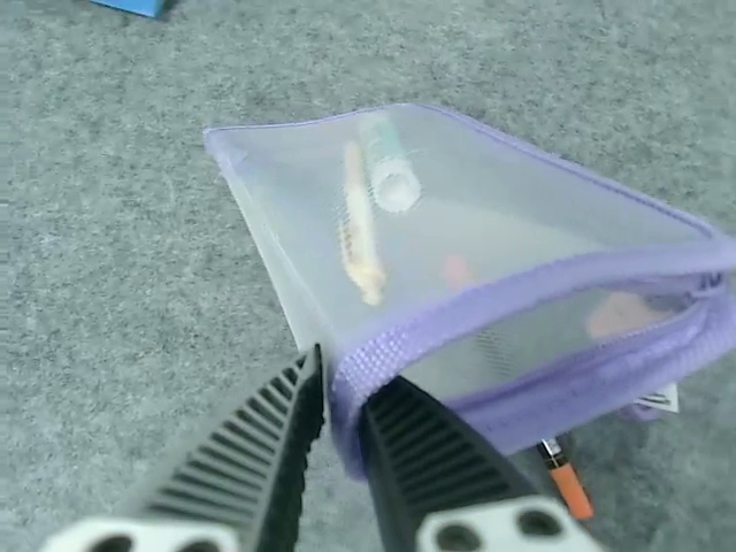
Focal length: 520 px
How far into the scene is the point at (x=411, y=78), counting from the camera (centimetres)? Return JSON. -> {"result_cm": 30.4}
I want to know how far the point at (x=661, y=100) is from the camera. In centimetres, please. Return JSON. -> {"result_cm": 30.0}
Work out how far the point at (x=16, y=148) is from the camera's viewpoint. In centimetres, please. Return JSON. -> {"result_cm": 29.4}
